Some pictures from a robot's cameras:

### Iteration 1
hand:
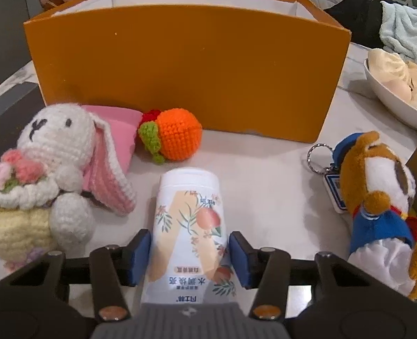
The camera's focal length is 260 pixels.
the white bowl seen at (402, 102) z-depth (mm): 251

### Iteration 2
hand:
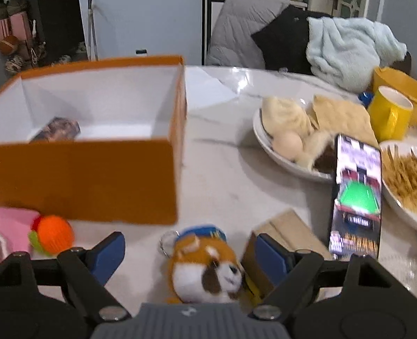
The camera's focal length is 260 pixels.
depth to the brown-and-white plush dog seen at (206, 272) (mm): 187

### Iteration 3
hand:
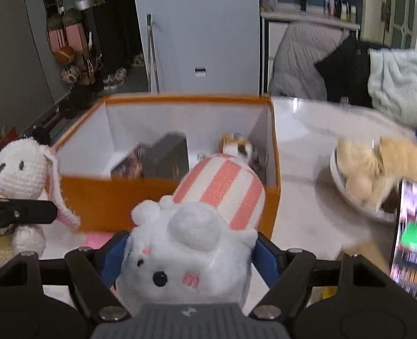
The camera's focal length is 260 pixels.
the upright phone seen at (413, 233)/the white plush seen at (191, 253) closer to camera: white plush
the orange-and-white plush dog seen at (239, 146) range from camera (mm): 389
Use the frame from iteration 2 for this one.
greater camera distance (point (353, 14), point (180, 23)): point (180, 23)

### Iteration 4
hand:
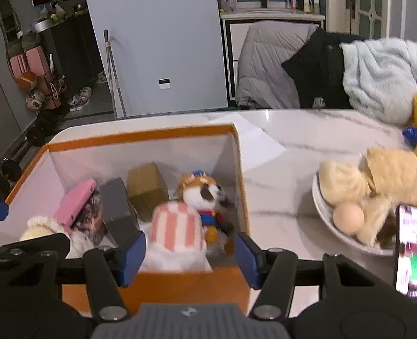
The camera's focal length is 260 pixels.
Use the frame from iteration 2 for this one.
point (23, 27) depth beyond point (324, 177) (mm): 1639
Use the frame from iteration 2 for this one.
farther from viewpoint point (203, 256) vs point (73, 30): point (73, 30)
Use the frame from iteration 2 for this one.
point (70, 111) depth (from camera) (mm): 409
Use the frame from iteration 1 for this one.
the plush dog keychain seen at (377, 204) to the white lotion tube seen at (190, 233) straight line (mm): 108
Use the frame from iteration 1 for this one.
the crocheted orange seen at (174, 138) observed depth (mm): 196
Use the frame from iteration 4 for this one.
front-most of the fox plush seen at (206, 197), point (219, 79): fox plush seen at (206, 197)
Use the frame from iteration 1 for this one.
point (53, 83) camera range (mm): 227
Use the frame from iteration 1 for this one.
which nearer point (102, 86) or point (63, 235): point (63, 235)
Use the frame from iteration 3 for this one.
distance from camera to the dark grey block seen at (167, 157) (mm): 368
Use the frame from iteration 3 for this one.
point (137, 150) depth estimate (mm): 462
